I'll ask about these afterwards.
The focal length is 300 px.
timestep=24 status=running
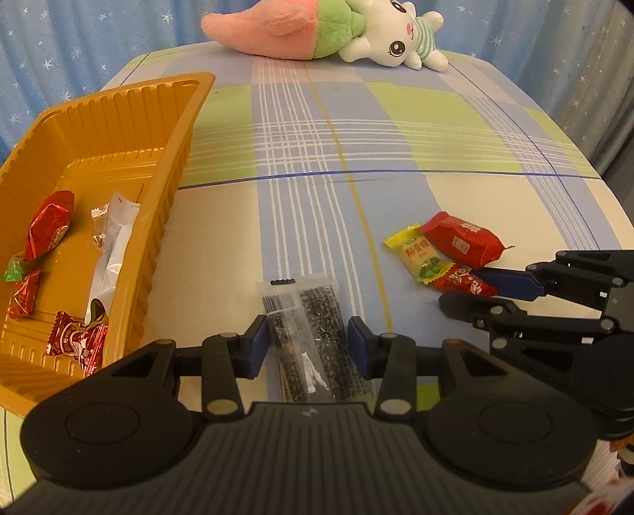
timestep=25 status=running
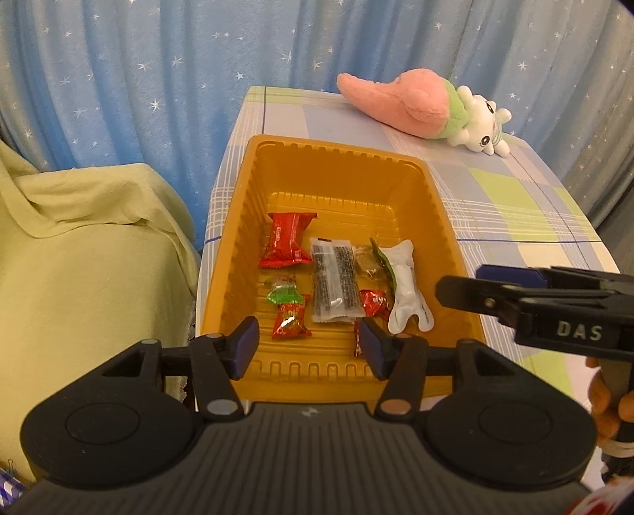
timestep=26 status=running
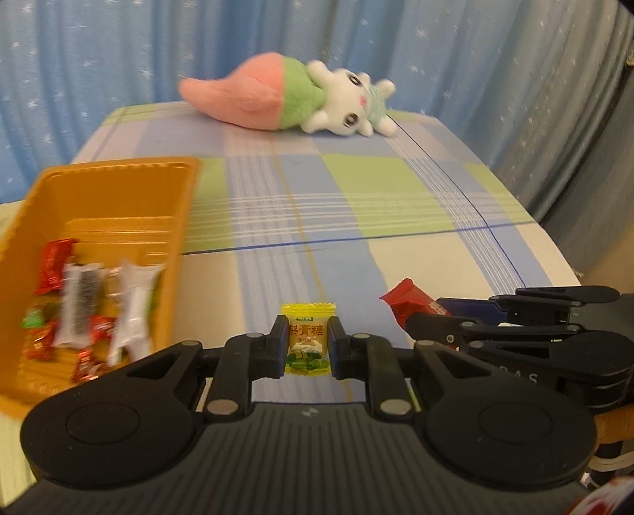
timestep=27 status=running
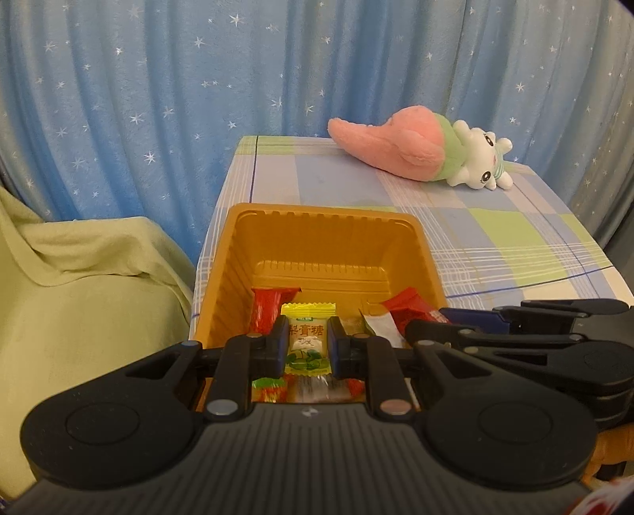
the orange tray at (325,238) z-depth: 332 mm
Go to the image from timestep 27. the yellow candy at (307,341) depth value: 144 mm
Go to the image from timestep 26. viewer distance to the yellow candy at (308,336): 145 mm
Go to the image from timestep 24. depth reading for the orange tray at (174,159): 152 mm
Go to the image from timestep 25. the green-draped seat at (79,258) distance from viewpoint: 625 mm
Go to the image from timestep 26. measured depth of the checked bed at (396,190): 416 mm
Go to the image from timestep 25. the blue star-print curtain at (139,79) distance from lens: 539 mm
